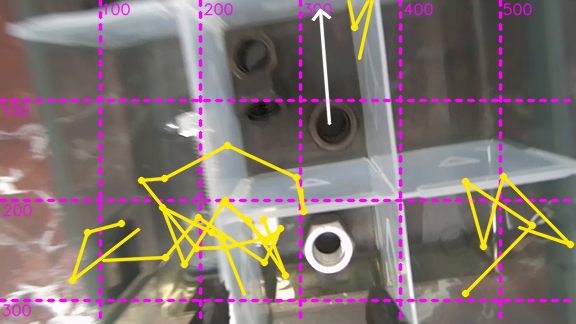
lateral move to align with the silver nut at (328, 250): right 0.8in
